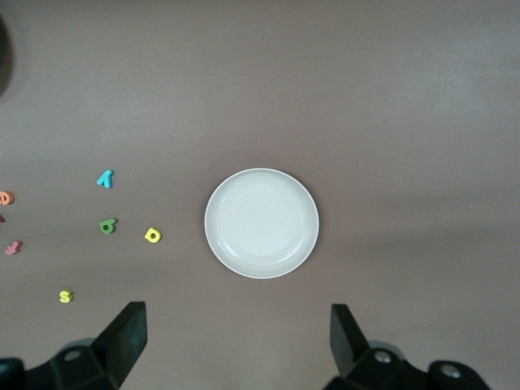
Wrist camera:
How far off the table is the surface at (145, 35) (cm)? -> 0.0
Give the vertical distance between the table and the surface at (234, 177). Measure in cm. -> 2.0
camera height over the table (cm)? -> 55.2
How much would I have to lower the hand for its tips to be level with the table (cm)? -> 40.1
